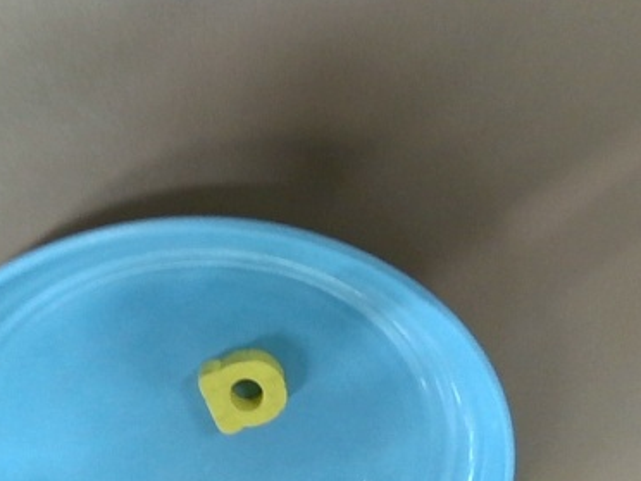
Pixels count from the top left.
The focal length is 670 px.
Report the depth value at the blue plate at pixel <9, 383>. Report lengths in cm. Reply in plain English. In camera coordinates, the blue plate at pixel <9, 383> has a depth of 18.8 centimeters.
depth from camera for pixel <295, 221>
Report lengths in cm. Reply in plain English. The z-distance from the camera to pixel <295, 221> is 19.3 centimeters.
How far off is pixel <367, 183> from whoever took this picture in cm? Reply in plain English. Relative to the camera, pixel <367, 183> sits at a depth of 19.2 centimeters.
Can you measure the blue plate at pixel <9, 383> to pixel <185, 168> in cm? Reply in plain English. In the real scene, the blue plate at pixel <9, 383> and pixel <185, 168> are separated by 8.2 centimeters, point to point.
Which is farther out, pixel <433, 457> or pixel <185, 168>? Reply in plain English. Seen from the camera, of pixel <433, 457> and pixel <185, 168> the further one is pixel <433, 457>.
